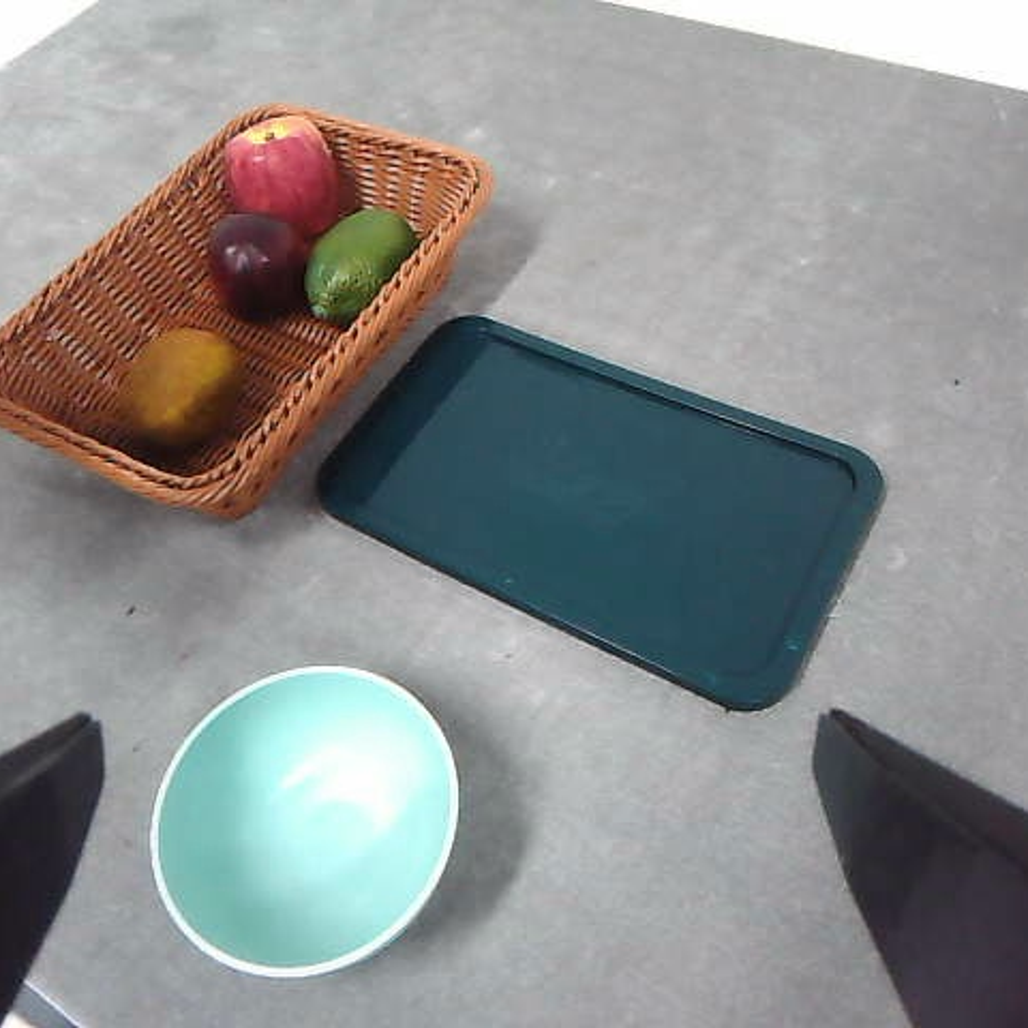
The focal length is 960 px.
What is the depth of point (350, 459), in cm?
53.9
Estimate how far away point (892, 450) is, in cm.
51.1
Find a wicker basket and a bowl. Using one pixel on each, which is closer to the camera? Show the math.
Wicker basket: at (78, 322), depth ≈ 56.9 cm
Bowl: at (307, 819), depth ≈ 43.0 cm
Compare the depths: 43.0 < 56.9
Closer to the camera: bowl
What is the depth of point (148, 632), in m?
0.49
